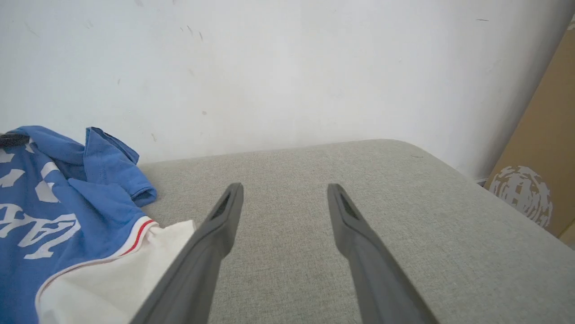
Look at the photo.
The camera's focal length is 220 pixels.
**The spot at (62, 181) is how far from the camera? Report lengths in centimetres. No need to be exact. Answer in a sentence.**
Seen from the camera, the spot at (62, 181) lies at a depth of 25 cm.

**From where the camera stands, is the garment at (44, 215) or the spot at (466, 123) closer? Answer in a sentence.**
In the comparison between the garment at (44, 215) and the spot at (466, 123), the closer to the camera is the garment at (44, 215).

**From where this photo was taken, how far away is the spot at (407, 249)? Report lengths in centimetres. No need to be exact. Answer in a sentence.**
The spot at (407, 249) sits 21 cm from the camera.

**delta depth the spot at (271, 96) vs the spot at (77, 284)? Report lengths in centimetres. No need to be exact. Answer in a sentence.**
Relative to the spot at (77, 284), the spot at (271, 96) is further back by 33 cm.

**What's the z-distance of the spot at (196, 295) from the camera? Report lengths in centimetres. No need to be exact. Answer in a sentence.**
The estimated depth of the spot at (196, 295) from the camera is 6 cm.

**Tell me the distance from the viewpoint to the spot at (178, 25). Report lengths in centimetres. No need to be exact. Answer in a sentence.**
The camera is separated from the spot at (178, 25) by 41 cm.

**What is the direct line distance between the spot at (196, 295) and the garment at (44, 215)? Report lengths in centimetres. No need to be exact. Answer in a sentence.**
The 3D distance between the spot at (196, 295) and the garment at (44, 215) comes to 32 cm.

